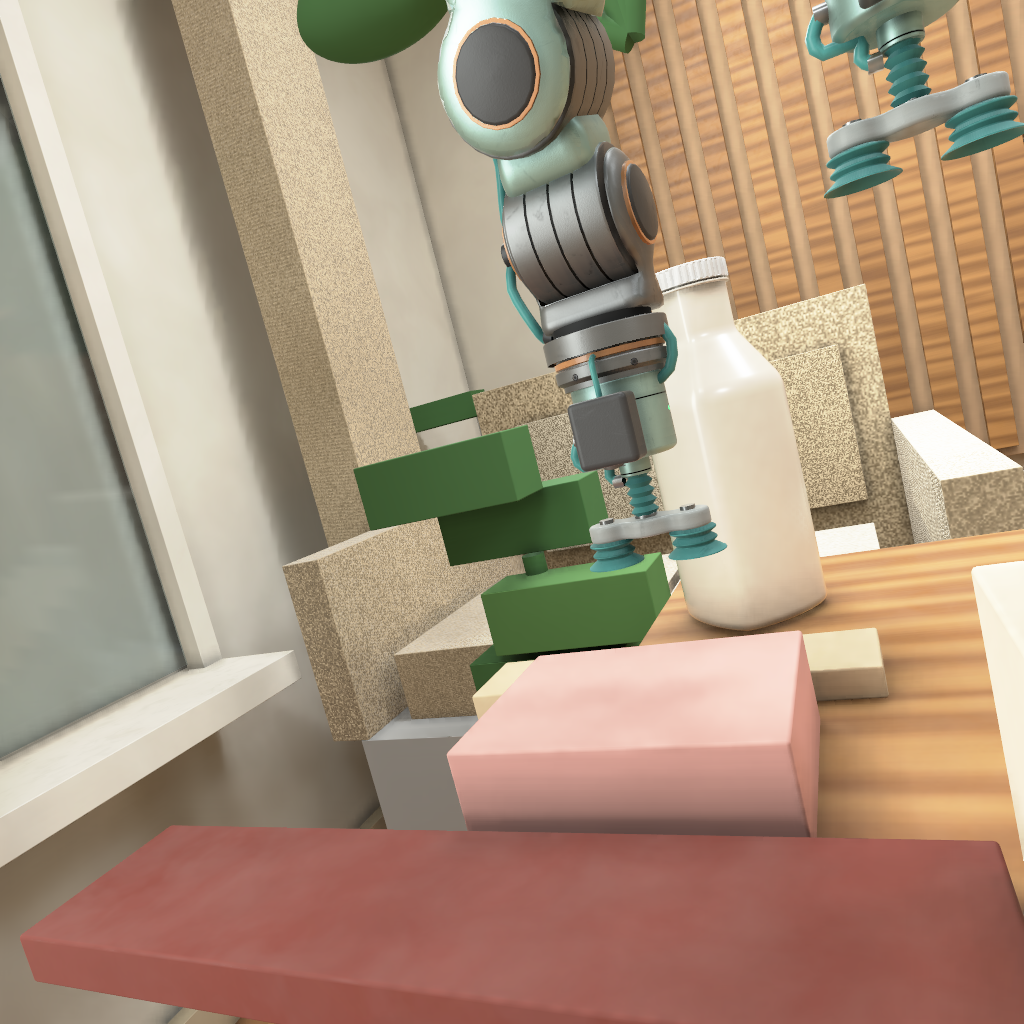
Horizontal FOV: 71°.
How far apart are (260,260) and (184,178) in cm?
35.3

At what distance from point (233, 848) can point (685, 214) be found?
7.822 ft

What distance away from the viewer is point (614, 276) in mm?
383

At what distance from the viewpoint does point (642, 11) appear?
609 millimetres

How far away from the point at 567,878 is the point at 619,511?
1.720m

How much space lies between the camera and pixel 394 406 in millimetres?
1829

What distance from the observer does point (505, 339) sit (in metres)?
2.809

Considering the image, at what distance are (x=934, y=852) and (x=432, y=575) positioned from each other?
1487mm

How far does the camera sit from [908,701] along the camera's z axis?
0.446 meters

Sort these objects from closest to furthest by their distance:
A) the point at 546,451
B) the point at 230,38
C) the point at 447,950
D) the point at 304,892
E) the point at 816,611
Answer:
1. the point at 447,950
2. the point at 304,892
3. the point at 816,611
4. the point at 230,38
5. the point at 546,451

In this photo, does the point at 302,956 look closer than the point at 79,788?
Yes

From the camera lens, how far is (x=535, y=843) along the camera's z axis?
34.7 centimetres

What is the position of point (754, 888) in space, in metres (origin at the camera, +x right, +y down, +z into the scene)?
(0.094, 0.146, 0.280)

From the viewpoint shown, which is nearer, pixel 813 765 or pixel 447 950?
pixel 447 950

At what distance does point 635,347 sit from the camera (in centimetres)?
37.6

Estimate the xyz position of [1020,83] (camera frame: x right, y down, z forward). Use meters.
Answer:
(1.394, -1.174, 1.980)

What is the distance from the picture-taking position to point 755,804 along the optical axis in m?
0.331

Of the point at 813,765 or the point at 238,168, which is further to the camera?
the point at 238,168

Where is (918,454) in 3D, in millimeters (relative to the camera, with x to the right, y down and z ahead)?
(659, -93, 1171)

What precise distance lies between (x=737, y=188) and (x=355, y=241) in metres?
1.274

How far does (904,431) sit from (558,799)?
53.10 inches

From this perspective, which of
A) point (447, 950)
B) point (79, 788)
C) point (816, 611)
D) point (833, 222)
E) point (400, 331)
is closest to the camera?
point (447, 950)

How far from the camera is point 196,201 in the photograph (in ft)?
5.855
